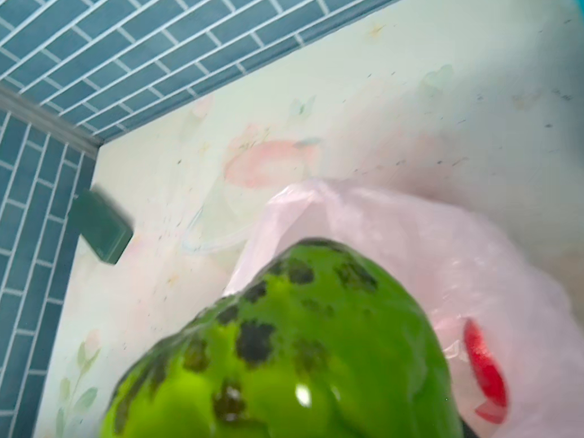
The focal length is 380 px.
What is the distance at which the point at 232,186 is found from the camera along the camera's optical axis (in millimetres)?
595

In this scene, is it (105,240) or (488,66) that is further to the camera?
(105,240)

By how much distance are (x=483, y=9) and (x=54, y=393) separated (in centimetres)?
84.8

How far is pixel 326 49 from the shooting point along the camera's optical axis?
58.7 centimetres

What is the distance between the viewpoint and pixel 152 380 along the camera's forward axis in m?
0.069

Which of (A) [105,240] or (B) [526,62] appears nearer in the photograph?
(B) [526,62]

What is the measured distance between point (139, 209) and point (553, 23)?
66.2 centimetres

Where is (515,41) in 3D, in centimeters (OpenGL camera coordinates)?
(25.9, 19.3, -44.0)

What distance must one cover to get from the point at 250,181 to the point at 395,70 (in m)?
0.252

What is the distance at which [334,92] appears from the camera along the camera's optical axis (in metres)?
0.551

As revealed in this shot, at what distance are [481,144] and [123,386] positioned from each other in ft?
1.434

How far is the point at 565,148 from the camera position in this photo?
0.381 meters

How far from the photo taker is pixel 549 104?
40.0cm

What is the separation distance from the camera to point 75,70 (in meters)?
0.693

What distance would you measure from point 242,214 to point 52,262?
0.474 meters

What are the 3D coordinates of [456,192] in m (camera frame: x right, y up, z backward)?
(0.179, 0.028, -0.420)

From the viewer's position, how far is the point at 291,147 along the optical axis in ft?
1.833

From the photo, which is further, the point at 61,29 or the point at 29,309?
the point at 29,309

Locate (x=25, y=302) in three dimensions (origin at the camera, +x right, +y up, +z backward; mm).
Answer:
(-505, -148, -717)

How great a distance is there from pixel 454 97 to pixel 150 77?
1.794 ft

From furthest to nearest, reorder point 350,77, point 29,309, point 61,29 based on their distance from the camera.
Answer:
point 29,309
point 61,29
point 350,77

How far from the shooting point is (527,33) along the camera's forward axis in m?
0.435

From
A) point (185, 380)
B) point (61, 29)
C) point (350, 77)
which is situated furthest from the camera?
point (61, 29)
